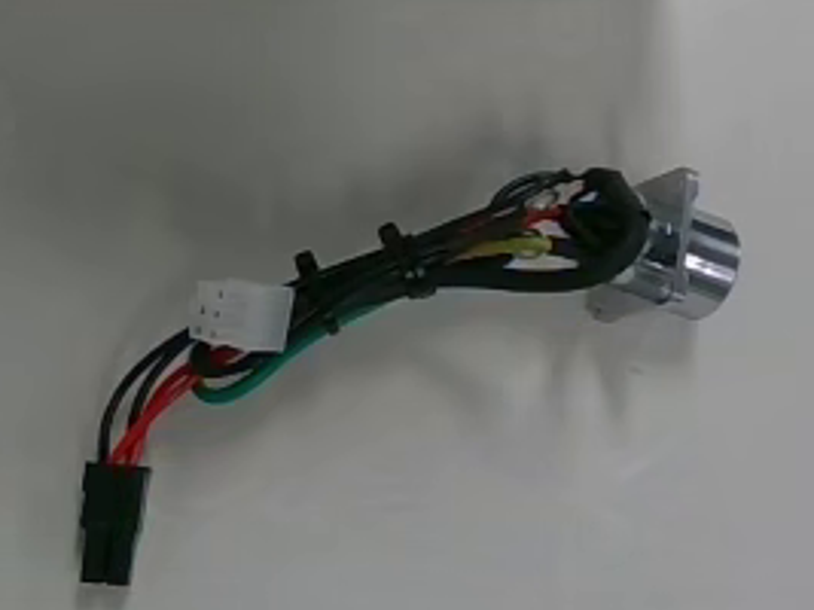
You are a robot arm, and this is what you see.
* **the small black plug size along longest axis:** 1 in
